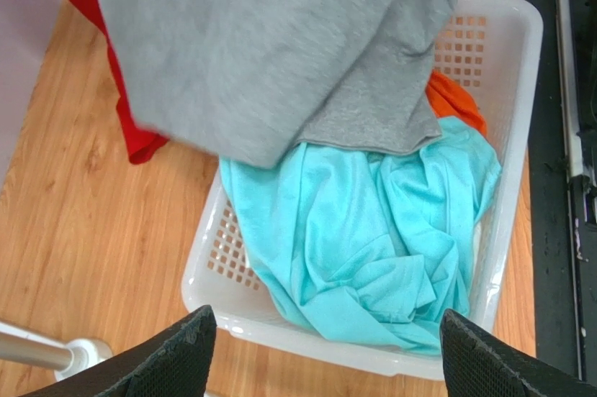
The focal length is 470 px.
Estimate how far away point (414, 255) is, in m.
0.38
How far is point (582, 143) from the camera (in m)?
0.47
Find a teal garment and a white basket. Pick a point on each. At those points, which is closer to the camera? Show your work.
Teal garment: pixel (359, 218), depth ~ 39.1 cm
White basket: pixel (487, 47), depth ~ 45.7 cm
Compare the depths: 39.1 < 45.7
Answer: teal garment
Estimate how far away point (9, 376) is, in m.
0.56
